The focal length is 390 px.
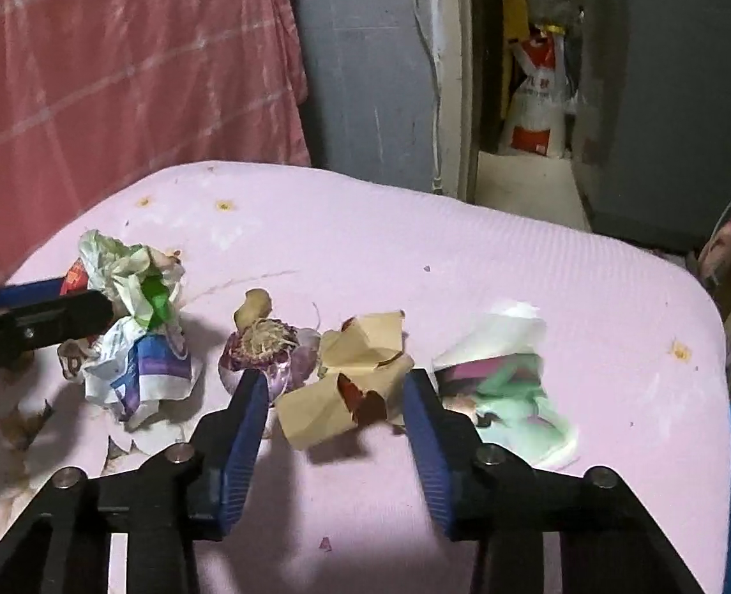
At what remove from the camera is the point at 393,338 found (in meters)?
0.133

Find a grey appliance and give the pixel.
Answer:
[671, 75]

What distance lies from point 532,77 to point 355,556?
1499mm

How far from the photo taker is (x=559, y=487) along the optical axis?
0.226 ft

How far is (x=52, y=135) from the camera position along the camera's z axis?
23.5 centimetres

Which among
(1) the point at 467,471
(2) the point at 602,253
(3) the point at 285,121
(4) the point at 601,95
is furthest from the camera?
(4) the point at 601,95

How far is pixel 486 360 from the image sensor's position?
0.124 m

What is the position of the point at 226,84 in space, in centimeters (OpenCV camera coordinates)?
(-16.4, -25.8, 40.5)

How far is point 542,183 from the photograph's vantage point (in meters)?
1.201

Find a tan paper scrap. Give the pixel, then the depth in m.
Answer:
(346,395), 0.114 m

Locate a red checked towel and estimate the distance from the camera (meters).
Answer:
(77, 75), 0.233 meters

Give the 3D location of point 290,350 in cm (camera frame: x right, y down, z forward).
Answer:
(-2.9, 2.1, 15.0)

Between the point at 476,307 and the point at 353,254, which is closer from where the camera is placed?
the point at 476,307

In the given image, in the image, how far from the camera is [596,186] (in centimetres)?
91.8

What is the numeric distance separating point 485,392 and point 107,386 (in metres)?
0.134

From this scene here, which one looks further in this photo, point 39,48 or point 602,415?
point 39,48

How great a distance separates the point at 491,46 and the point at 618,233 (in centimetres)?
74.6

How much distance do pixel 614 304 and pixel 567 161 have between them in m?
1.407

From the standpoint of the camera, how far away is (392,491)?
11.4cm

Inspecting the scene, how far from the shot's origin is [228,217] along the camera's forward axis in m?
0.234
